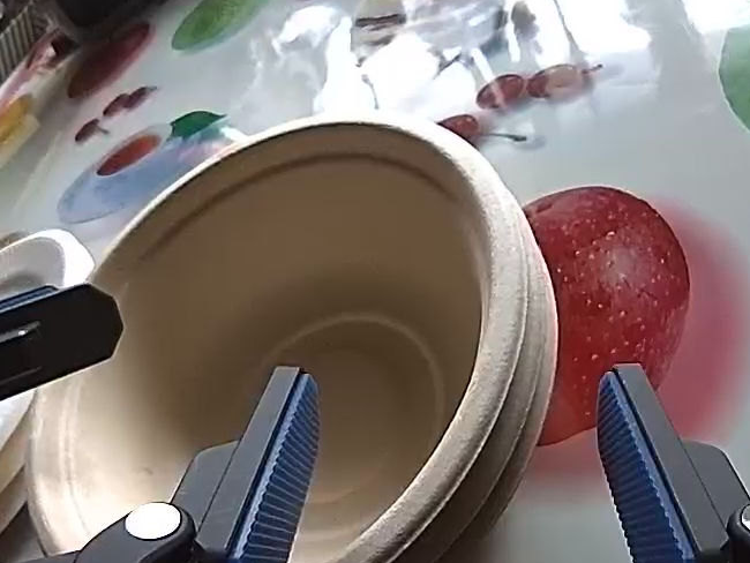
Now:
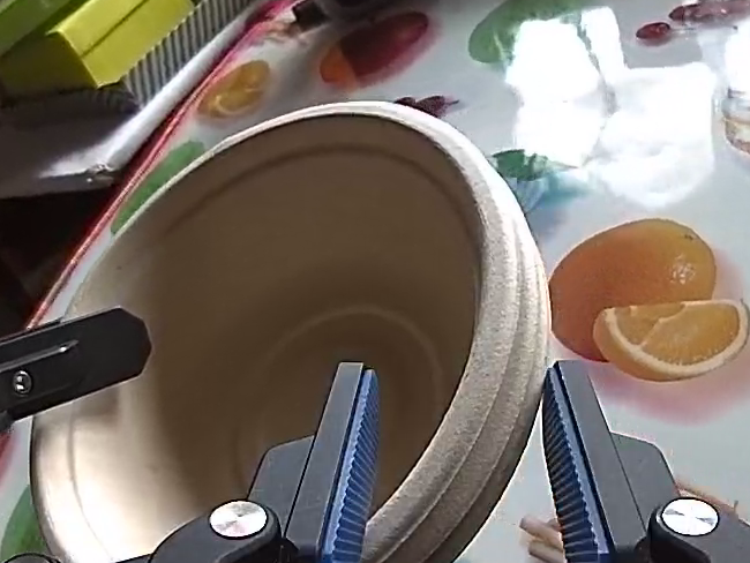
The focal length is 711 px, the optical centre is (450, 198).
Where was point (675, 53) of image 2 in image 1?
[325, 1]
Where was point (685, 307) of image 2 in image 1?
hidden
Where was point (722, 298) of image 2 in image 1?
hidden
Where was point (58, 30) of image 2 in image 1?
out of view
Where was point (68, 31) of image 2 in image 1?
out of view
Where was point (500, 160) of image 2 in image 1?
[175, 126]
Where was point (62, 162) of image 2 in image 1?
out of view
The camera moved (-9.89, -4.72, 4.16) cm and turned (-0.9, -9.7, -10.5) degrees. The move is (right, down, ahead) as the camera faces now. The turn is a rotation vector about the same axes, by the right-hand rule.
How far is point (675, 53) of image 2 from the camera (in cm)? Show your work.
Match in image 1: (325, 1)
Lens distortion: too large to triangulate
Depth ≈ 34.6 cm
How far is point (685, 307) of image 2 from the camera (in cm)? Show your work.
Match in image 1: hidden, so can't triangulate
Depth ≈ 23.6 cm
